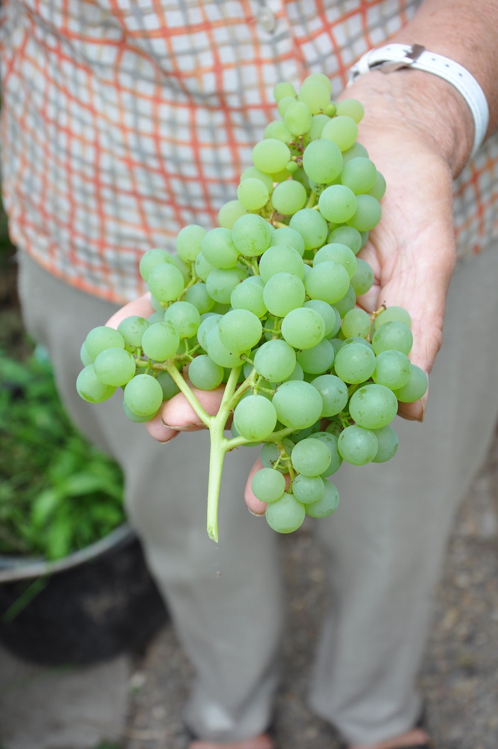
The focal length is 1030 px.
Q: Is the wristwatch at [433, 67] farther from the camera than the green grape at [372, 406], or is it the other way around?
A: wristwatch
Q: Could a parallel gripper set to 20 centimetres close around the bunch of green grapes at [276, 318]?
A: yes
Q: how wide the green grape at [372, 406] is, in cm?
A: 1.7
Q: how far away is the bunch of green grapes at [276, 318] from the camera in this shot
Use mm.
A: 382
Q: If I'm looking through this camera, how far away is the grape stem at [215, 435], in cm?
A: 37.1
